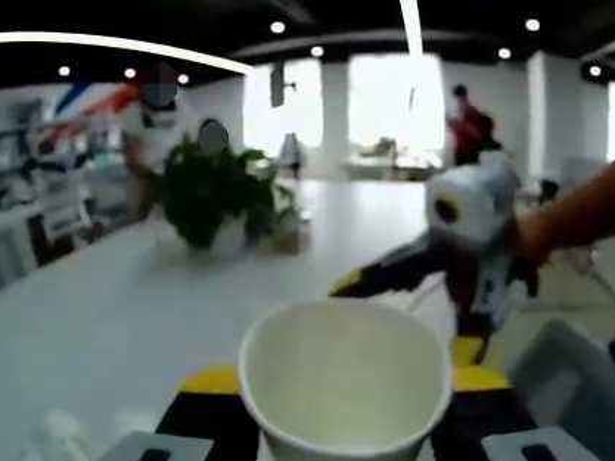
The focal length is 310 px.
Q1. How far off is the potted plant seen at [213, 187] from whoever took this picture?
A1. It's 69 centimetres away.

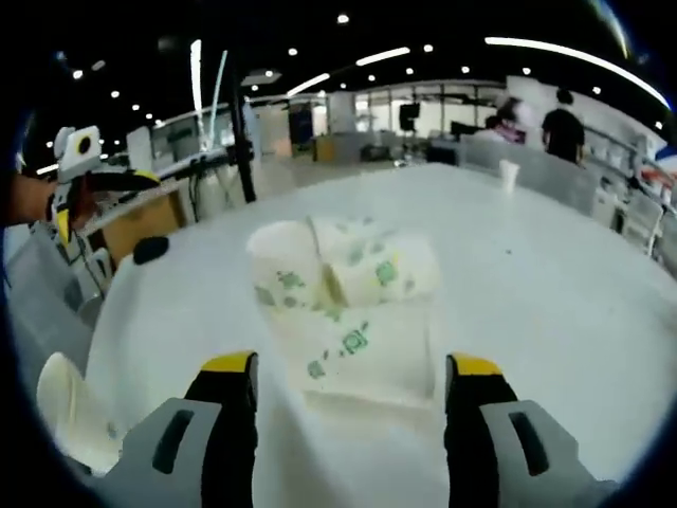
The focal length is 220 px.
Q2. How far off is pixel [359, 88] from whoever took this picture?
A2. It's 468 centimetres away.

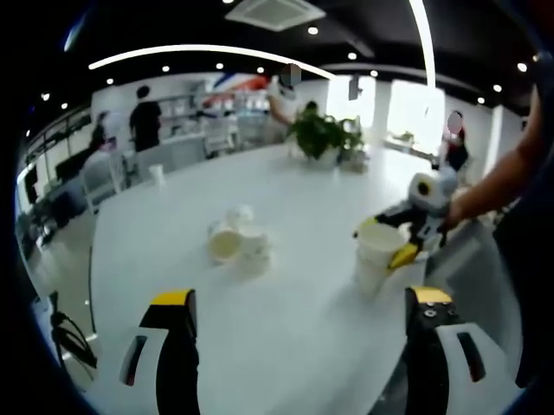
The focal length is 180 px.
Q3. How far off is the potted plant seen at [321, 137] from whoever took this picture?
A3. It's 80 centimetres away.

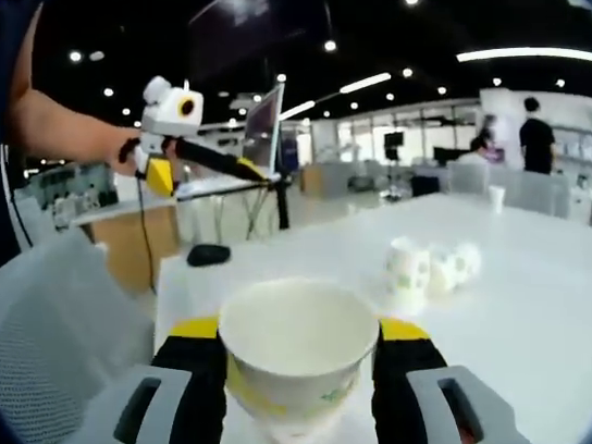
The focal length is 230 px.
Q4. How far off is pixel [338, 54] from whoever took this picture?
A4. It's 318 centimetres away.

